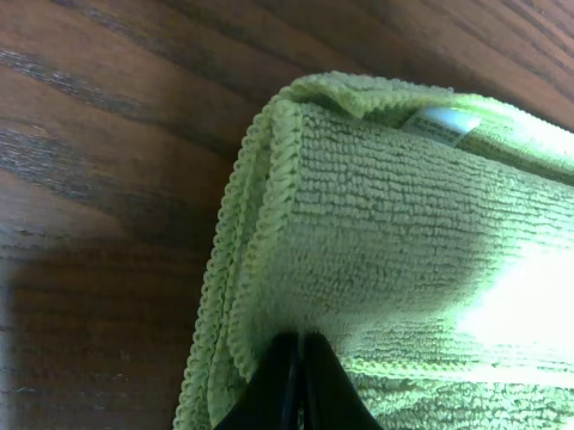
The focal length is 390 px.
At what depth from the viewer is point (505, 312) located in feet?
0.364

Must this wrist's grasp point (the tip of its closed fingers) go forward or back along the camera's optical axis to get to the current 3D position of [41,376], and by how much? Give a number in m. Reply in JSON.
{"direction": "back", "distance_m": 0.018}

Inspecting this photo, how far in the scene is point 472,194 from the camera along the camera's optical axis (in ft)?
0.302

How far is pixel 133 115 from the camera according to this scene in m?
0.079

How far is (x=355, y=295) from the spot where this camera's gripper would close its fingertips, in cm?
2.3

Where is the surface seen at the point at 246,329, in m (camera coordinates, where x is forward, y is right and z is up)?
(0.080, -0.008, -0.023)

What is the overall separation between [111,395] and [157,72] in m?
0.069

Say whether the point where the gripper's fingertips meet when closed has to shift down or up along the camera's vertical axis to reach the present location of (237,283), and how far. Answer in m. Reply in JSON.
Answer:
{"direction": "up", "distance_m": 0.020}

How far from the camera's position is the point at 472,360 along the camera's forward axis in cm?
11.4

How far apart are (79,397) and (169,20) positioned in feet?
0.263

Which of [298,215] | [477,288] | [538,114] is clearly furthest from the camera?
[538,114]

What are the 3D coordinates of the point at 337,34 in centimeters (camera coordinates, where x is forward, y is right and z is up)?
(9.6, 1.3, 4.5)

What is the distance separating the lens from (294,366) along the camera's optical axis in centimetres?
7.6

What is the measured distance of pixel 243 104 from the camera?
0.088m

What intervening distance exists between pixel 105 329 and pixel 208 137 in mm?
46

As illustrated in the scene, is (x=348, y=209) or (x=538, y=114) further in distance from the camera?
(x=538, y=114)

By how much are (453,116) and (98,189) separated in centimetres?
8.7

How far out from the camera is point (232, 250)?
8.6 cm

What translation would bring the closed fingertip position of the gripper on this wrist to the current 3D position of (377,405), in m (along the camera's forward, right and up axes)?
(0.008, 0.023, -0.018)

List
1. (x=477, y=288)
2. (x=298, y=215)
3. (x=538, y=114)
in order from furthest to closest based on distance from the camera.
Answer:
(x=538, y=114)
(x=477, y=288)
(x=298, y=215)

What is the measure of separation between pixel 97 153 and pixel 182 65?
0.99 inches

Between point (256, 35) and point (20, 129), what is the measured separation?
0.168 feet

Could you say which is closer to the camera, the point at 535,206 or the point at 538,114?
the point at 535,206

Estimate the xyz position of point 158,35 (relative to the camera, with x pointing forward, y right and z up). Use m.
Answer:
(0.080, -0.026, 0.037)

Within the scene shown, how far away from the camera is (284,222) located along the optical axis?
7.6cm

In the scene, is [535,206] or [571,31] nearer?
[535,206]

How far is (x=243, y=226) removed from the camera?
83mm
